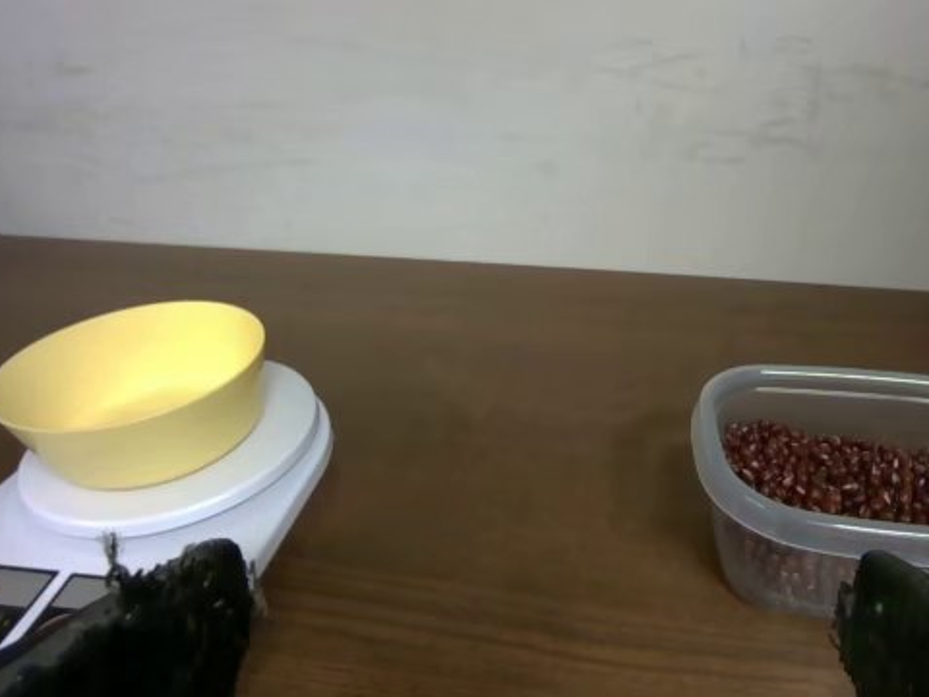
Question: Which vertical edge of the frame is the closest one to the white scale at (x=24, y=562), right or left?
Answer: left

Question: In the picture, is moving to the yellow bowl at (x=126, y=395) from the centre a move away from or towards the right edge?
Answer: away from

